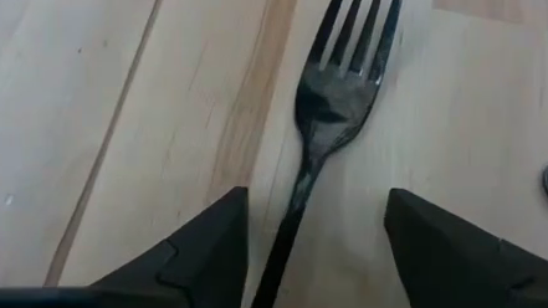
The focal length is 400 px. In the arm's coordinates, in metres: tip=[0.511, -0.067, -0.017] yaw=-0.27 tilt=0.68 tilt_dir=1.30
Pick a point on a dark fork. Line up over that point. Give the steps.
Dark fork: at (331, 108)
Spot straight below the gripper: (321, 205)
Gap right in the picture: about 0.003 m
Gap up in the picture: about 0.025 m
Picture right, in the arm's axes = (cos(yaw), sin(yaw)) = (cos(-0.27), sin(-0.27)) = (0.964, -0.267)
Picture up, in the arm's axes = (-sin(yaw), cos(yaw)) = (0.267, 0.964)
Move = gap right * picture right + gap up * picture up = 0.003 * (0.964, -0.267) + 0.025 * (0.267, 0.964) = (0.010, 0.023) m
Goal = tip + move = (0.511, -0.067) + (0.010, 0.023) = (0.521, -0.044) m
Length of the move = sqrt(0.010^2 + 0.023^2) = 0.025 m
Lined up before the move (within 0.02 m)? 0.025 >= 0.02, so no
